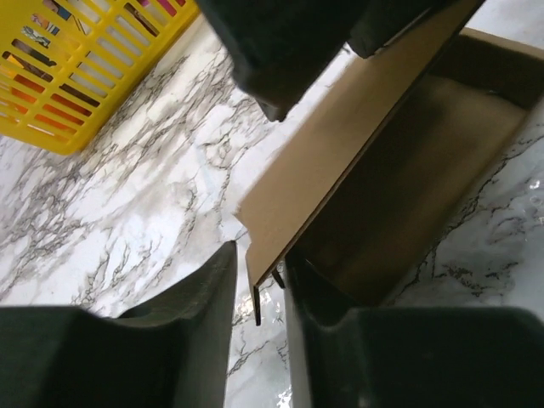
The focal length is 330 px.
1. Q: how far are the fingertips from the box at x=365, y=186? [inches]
It measures 2.8 in.
